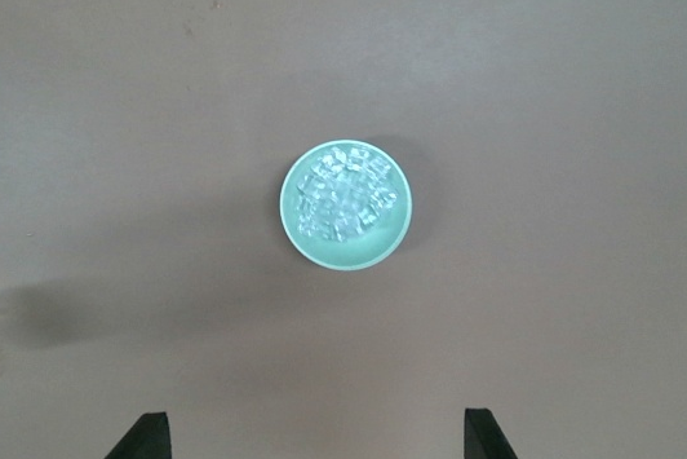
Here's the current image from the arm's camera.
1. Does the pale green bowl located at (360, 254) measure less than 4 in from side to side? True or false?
False.
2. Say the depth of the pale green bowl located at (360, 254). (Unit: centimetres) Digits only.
53.6
